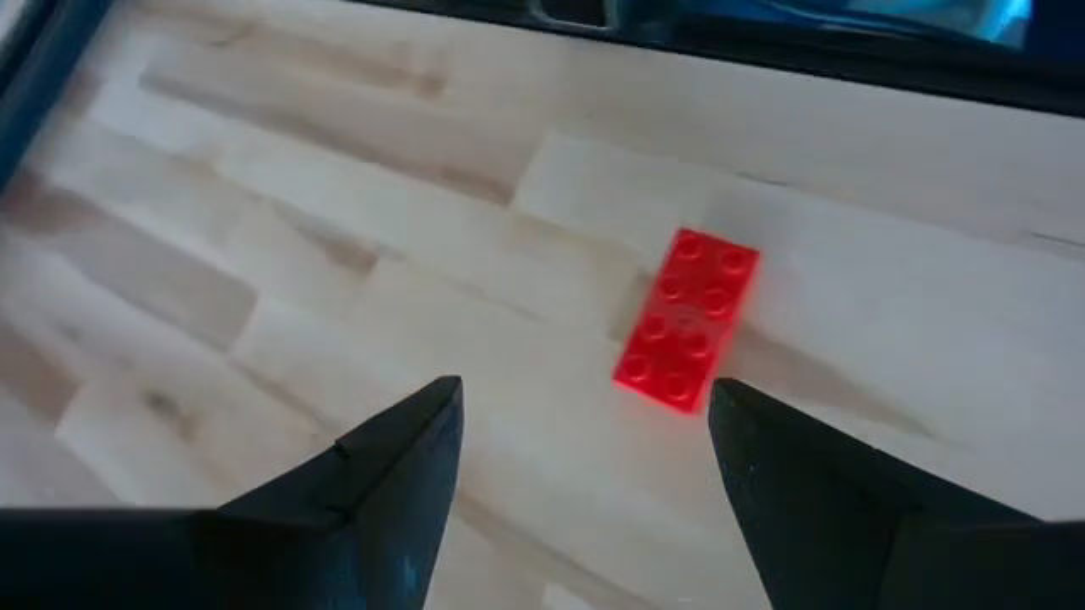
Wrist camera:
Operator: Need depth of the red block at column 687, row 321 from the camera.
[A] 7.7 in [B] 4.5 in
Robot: A
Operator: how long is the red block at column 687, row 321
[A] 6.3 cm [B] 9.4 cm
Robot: A
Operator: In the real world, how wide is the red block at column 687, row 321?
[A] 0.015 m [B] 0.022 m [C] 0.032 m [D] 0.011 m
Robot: C
